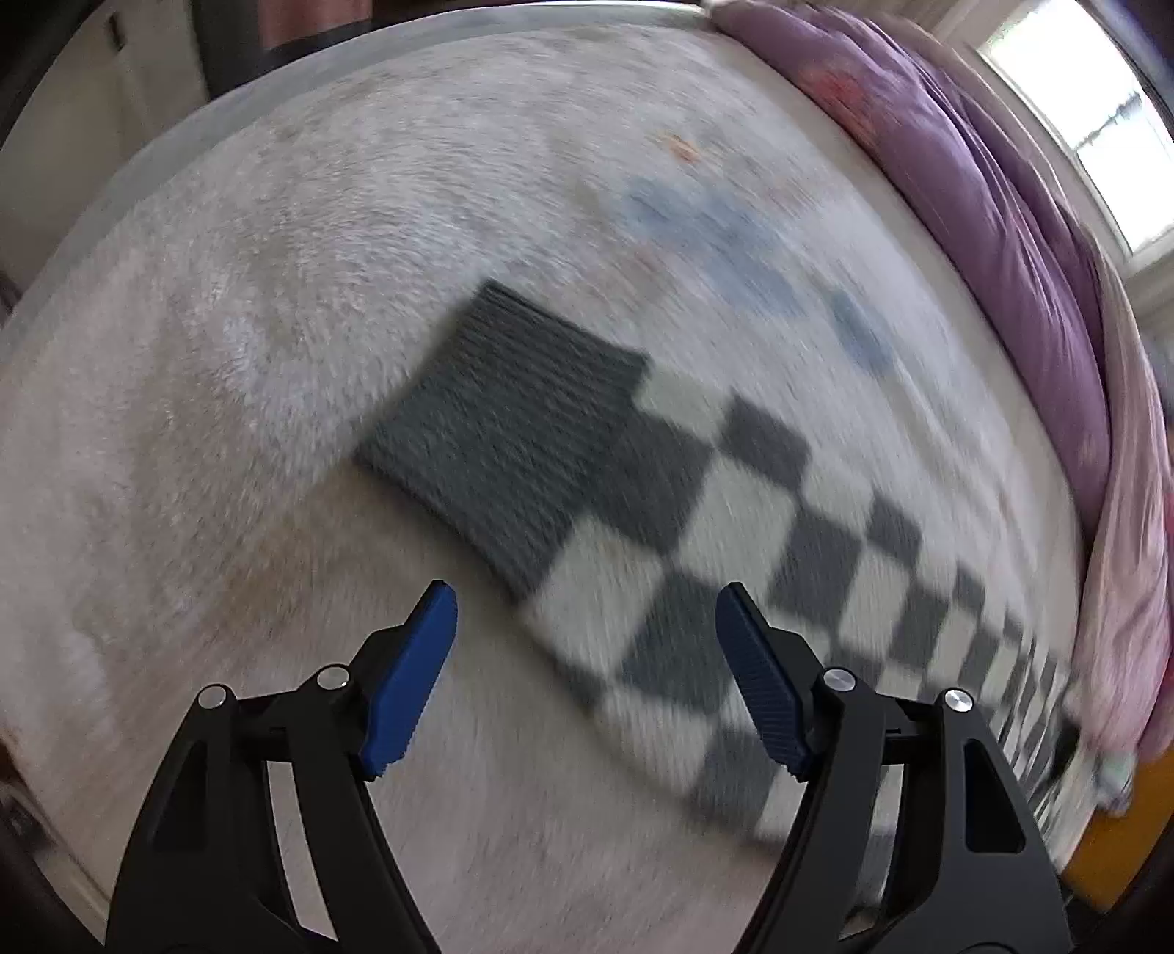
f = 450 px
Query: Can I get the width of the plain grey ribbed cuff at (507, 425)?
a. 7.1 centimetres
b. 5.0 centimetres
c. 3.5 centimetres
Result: a
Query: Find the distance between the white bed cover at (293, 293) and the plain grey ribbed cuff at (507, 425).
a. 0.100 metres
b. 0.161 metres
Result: a
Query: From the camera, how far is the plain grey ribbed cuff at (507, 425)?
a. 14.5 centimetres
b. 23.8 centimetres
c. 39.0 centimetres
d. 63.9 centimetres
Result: a
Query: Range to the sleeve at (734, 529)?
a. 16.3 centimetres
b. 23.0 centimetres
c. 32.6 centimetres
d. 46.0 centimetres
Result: a
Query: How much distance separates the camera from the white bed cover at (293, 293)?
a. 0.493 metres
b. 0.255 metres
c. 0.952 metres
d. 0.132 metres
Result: d
